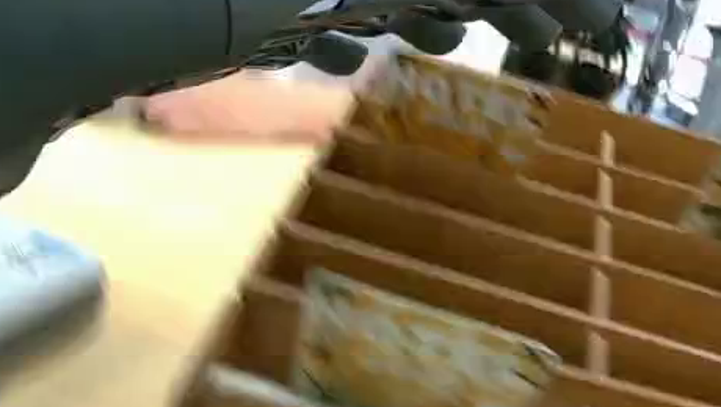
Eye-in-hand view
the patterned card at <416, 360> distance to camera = 5.9 in
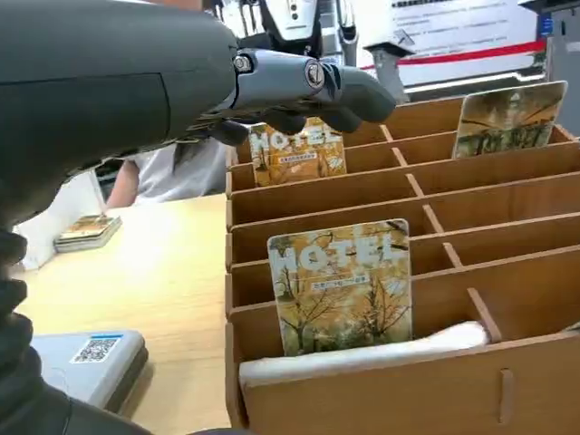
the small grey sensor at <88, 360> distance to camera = 9.0 in
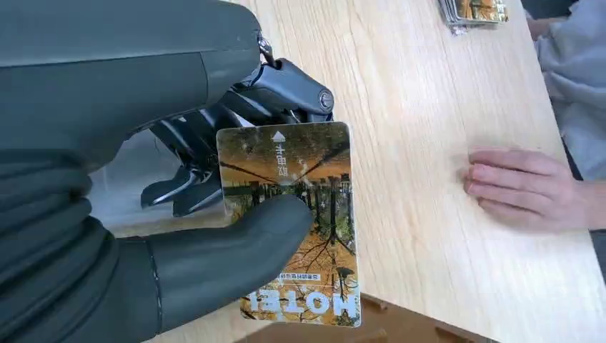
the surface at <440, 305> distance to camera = 11.0 in
